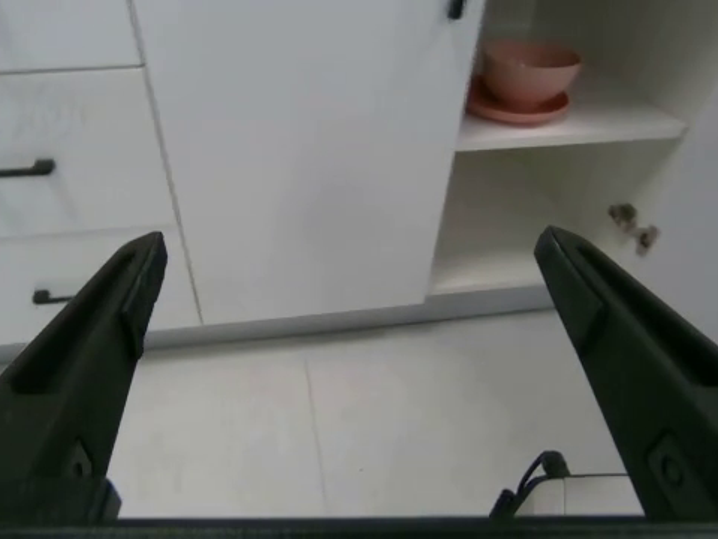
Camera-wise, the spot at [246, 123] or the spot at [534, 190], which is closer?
The spot at [246, 123]
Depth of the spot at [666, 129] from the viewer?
76.8 cm
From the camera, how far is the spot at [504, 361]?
90.1 cm
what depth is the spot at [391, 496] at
71.3 cm
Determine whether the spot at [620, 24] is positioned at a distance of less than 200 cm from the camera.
Yes
